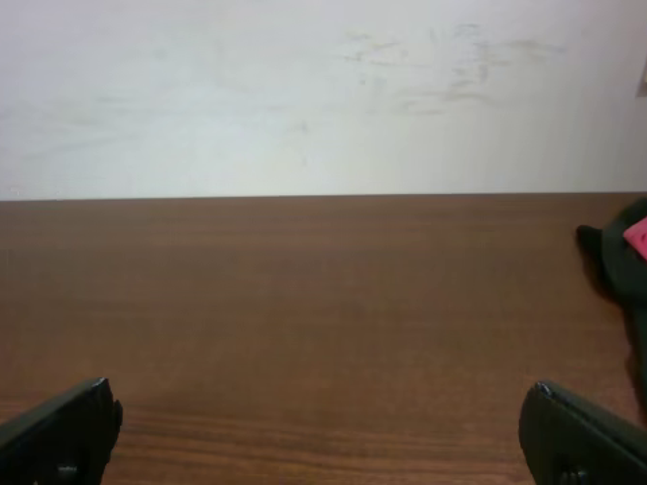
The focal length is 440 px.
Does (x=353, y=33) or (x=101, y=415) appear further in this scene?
(x=353, y=33)

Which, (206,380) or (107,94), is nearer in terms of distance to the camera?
(206,380)

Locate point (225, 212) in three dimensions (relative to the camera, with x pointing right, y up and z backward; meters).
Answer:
(-0.134, 0.042, -0.601)

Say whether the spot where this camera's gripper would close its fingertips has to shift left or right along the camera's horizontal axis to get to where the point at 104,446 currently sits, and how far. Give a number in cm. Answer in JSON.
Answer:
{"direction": "left", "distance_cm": 4.5}

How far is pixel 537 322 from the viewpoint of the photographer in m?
0.38

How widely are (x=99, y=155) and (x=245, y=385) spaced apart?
0.47 meters

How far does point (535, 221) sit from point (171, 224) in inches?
18.22

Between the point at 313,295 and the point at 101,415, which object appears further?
the point at 313,295

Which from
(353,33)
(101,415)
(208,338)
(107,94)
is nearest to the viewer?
(101,415)

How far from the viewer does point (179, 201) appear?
0.64 metres

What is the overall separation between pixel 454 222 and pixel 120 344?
394mm

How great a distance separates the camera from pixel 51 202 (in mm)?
661

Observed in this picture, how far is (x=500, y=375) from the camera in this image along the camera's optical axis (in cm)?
32.8

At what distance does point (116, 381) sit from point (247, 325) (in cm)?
11.3

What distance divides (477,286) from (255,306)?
0.22m

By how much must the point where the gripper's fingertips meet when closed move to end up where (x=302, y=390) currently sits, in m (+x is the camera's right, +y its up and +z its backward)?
(-0.014, -0.074, -0.228)

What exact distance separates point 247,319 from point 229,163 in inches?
11.73

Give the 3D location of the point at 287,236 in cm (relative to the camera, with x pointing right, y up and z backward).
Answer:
(-4.3, 0.7, -53.0)

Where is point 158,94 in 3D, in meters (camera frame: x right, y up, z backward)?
(-0.222, 0.198, -0.582)

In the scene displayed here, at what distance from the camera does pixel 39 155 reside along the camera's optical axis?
0.64m

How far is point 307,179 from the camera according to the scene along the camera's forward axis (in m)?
0.63

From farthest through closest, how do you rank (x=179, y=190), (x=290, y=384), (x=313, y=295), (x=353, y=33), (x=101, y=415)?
(x=179, y=190) → (x=353, y=33) → (x=313, y=295) → (x=290, y=384) → (x=101, y=415)

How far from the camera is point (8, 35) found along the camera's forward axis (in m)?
0.56

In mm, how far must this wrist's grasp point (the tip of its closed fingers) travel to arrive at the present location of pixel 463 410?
243

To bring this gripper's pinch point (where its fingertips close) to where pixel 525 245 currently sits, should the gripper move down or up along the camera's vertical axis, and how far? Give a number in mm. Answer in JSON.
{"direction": "up", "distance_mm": 31}

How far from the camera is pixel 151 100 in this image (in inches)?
23.05

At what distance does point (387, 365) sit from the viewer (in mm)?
342
